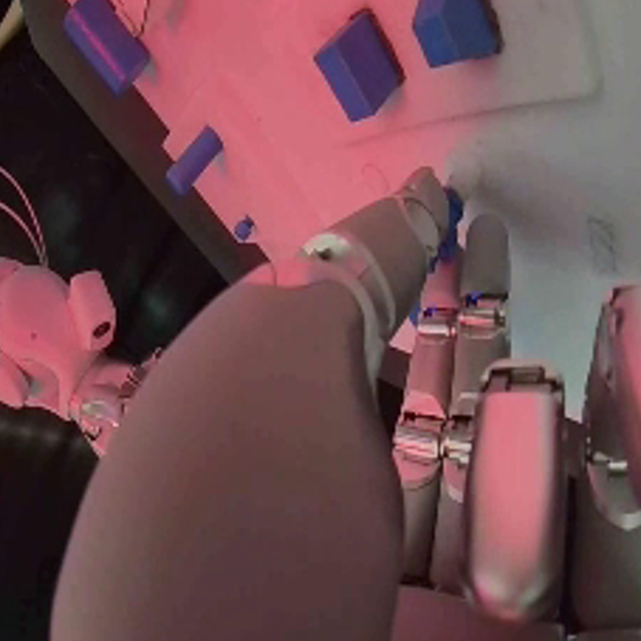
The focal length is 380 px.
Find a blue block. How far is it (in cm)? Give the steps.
Position in the image: (360, 63)
Opposite edges: (339, 31), (382, 104)
Size in pixels = sqrt((382 - 339)^2 + (104 - 31)^2) = 85 px
Physical size: about 2.2 cm
Depth = focal length * physical size / size in pixels = 380 * 2.2 / 85 = 9.8 cm
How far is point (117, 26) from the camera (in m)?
0.188
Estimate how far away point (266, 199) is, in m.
0.244
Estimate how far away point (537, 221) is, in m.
0.124
